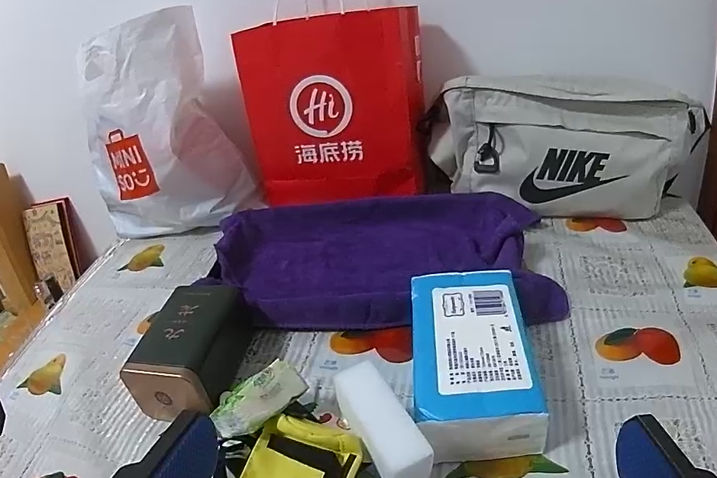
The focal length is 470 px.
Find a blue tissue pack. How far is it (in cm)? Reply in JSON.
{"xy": [482, 407], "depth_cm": 29.6}
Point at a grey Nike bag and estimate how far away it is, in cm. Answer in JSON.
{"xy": [558, 145], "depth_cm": 55.0}
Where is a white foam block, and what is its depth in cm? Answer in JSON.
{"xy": [397, 445], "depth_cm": 26.8}
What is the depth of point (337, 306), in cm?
43.2
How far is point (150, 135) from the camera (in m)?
0.52
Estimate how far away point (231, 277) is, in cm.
51.0
